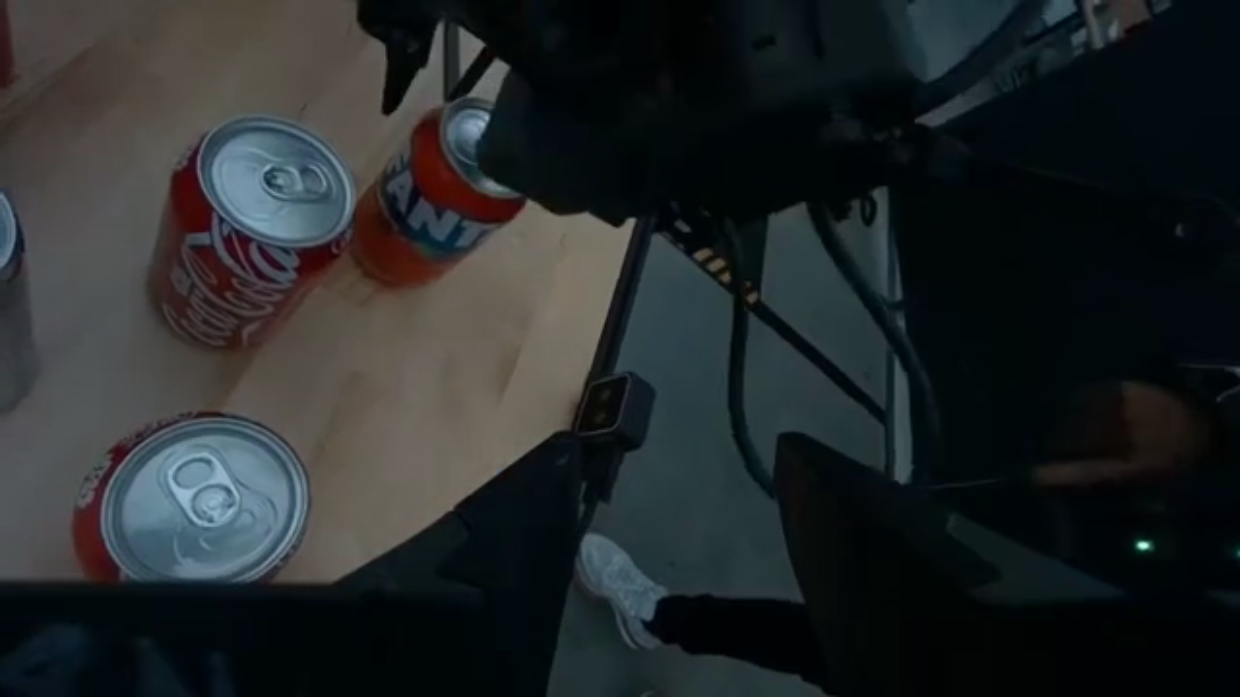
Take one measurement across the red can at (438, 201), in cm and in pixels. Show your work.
Real span: about 5.9 cm
Opposite edges: (400, 153), (475, 247)
Span in the image = sqrt((475 - 400)^2 + (247 - 153)^2) = 120 px
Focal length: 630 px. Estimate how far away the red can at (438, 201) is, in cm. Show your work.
Distance = focal length * real span / span in the image = 630 * 5.9 / 120 = 31.0 cm
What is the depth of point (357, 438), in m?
0.35
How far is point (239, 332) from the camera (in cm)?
29.3
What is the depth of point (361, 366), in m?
0.36
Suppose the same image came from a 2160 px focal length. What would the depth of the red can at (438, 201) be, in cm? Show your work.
Distance = focal length * real span / span in the image = 2160 * 5.9 / 120 = 106.2 cm
